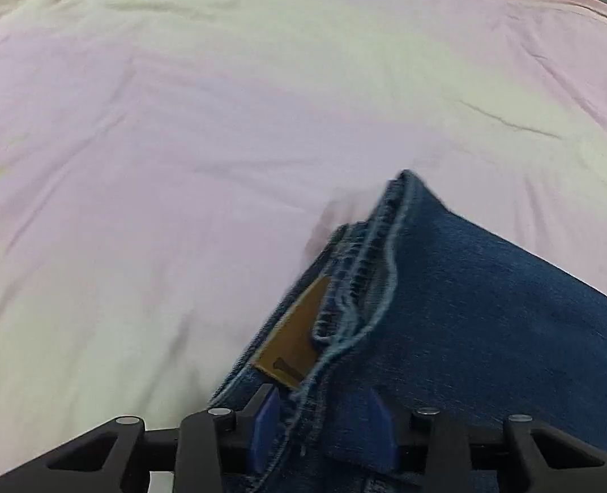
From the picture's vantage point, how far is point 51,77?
0.334m

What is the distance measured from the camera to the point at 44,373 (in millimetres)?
187

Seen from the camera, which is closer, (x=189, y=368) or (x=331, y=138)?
(x=189, y=368)

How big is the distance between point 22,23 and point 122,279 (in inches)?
17.35

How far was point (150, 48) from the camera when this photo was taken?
15.34 inches

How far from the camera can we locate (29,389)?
0.585 ft

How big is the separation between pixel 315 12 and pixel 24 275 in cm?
47.5

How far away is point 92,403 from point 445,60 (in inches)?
21.18

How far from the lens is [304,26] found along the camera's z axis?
47.5 centimetres

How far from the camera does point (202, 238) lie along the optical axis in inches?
10.65

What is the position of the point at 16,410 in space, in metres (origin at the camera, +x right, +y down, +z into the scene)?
(-0.151, 0.080, 0.169)

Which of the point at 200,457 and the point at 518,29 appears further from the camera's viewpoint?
the point at 518,29

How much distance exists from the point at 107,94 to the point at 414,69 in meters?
0.339

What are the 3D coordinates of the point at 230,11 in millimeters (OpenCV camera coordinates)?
(-93, -300, 468)

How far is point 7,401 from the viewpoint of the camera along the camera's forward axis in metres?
0.170

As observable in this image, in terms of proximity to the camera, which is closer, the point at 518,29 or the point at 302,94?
the point at 302,94

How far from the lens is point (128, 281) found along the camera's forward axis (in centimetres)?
23.7

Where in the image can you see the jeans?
[492, 323]
